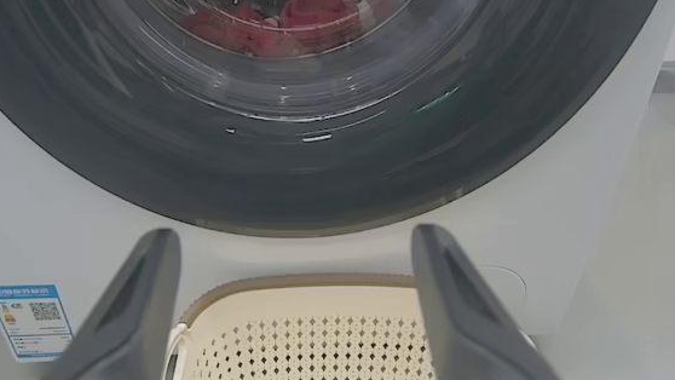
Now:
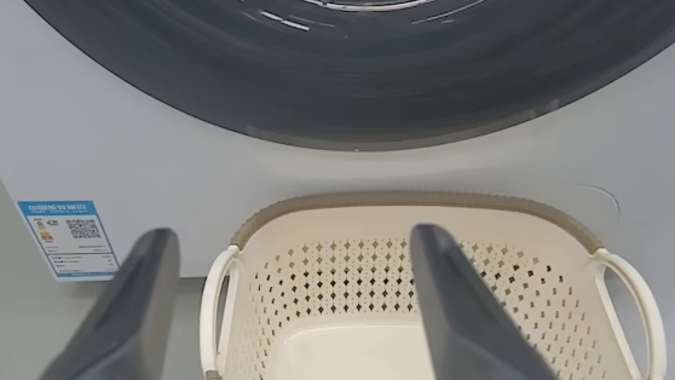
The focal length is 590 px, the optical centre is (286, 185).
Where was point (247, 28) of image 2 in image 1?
[193, 135]
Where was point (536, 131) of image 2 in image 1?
[446, 218]
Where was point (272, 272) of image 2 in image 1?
[219, 349]
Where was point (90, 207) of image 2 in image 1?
[52, 291]
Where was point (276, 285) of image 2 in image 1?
[223, 361]
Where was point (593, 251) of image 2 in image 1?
hidden
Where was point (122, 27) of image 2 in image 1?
[87, 134]
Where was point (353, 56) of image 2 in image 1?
[282, 157]
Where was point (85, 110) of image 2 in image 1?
[51, 203]
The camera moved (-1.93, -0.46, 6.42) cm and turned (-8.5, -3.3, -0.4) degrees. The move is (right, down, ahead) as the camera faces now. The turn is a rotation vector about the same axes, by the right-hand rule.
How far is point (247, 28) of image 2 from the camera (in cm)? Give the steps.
Same point in image 1: (193, 135)
Lens distortion: small
With the camera's turn undone = (193, 135) rotated by (8.5, 3.3, 0.4) degrees = (226, 45)
Shift in x = 226 - 247 = -21 px
Pixels from centre = 226 - 286 = -60 px
Depth = (focal length * move right - pixels from centre * move ahead) / shift = (590 * (-1.93) - (-60) * 6.42) / (-21) = (-1138.7 - (-385.2)) / (-21) = -753.5 / (-21) = 35.9 cm
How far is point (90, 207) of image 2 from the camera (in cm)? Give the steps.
Same point in image 1: (52, 291)
Lens distortion: small
With the camera's turn undone = (52, 291) rotated by (8.5, 3.3, 0.4) degrees = (93, 200)
Shift in y = 200 - 207 = -7 px, too small to triangulate
Depth by eye ~ 49.2 cm
